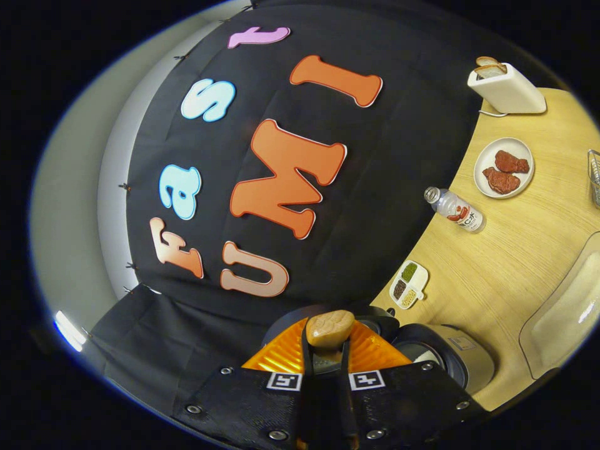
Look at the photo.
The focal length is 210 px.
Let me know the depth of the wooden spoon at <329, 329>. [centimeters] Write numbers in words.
ten centimetres
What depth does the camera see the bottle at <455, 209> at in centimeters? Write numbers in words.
thirty-four centimetres
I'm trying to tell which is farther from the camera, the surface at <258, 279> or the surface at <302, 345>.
the surface at <258, 279>
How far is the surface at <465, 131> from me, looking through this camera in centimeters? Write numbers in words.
forty-six centimetres
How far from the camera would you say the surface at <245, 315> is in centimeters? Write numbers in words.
ninety-three centimetres
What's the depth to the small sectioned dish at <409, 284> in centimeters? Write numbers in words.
fifty-seven centimetres
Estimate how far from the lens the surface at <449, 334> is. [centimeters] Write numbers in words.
twenty-one centimetres
